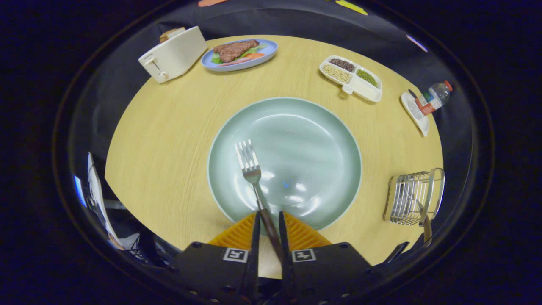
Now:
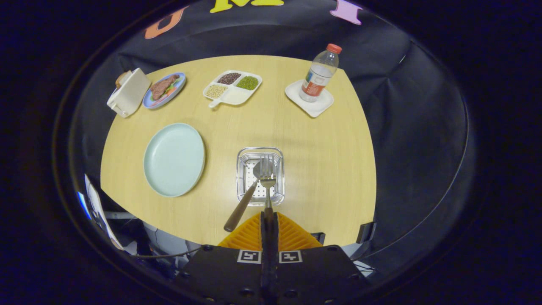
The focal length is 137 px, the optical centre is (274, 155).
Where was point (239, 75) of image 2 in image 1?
[352, 65]
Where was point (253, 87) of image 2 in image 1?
[375, 85]
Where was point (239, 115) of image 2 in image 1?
[375, 115]
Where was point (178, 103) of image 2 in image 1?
[272, 72]
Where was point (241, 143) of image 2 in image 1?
[385, 154]
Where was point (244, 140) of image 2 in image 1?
[386, 150]
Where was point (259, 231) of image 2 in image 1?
on the gripper
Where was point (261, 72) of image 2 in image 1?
[368, 70]
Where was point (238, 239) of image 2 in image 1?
on the gripper
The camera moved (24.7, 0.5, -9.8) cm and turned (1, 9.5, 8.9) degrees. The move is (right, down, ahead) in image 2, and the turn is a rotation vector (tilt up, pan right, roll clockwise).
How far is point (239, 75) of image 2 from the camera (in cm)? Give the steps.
Match in image 1: (352, 65)
Lens distortion: too large to triangulate
Depth ≈ 37.3 cm
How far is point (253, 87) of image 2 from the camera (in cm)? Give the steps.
Match in image 1: (375, 85)
Lens distortion: too large to triangulate
Depth ≈ 36.0 cm
